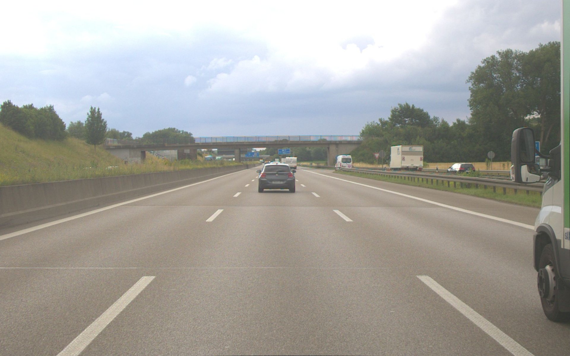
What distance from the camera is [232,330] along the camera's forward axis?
904 centimetres

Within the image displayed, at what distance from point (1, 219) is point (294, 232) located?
6170 mm

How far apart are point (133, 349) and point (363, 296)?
12.3 ft

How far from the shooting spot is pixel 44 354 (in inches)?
310

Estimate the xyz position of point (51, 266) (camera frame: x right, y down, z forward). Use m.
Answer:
(-3.26, 1.29, 14.34)

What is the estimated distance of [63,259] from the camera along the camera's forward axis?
15.2m

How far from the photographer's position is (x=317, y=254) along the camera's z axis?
16.2m

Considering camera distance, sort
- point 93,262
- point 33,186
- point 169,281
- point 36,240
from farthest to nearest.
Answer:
point 33,186 → point 36,240 → point 93,262 → point 169,281

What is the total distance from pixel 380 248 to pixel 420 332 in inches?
326

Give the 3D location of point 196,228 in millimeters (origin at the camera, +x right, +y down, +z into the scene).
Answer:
(-1866, 1170, 22073)

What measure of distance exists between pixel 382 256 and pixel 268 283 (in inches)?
155

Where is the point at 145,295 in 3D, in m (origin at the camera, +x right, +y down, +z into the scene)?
(-1.54, 1.34, 11.33)

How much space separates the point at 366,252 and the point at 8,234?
7790 mm

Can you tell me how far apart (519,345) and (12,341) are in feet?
13.7

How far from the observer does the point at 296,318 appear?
9655 mm

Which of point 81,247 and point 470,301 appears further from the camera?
point 81,247

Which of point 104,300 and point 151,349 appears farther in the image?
point 104,300

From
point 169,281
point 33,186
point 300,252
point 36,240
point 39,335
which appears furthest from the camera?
point 33,186

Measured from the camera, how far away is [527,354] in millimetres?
7993

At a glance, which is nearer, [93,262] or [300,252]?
[93,262]

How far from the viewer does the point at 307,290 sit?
38.8ft

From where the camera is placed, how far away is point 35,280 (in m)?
12.6

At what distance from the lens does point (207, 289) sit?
1188 cm
